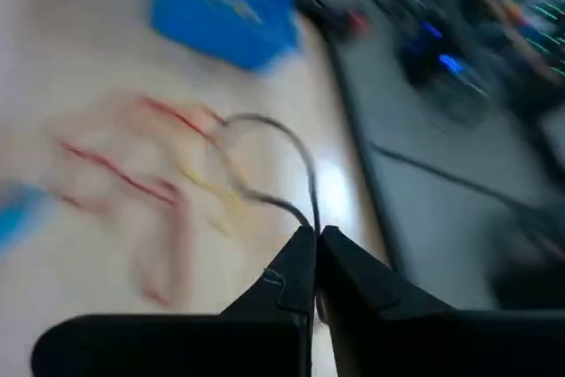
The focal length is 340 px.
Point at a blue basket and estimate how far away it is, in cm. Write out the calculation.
Location: (242, 30)
Opposite edges: (164, 35), (296, 35)
Span in the image = 296 - 164 = 132 px
Actual span ≈ 13.6 cm
Distance from the camera = focal length × actual span / span in the image = 340 × 13.6 / 132 = 35.0 cm
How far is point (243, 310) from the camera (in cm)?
5.8
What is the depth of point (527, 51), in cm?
302.5
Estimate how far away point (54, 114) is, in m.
0.234
